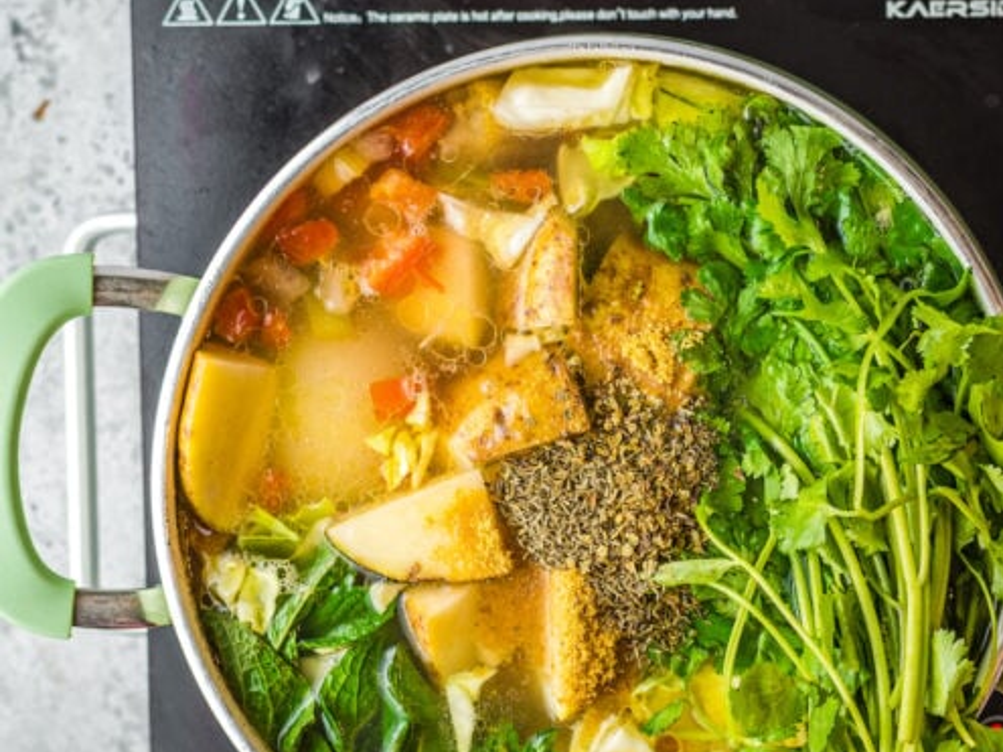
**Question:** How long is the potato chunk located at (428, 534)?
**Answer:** Approx. 51 mm

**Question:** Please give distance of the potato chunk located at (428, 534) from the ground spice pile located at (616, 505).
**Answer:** Approx. 56 mm

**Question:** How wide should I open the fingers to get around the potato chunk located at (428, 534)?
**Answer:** Approx. 28 mm

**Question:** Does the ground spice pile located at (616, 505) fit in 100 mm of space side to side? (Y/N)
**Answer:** Y

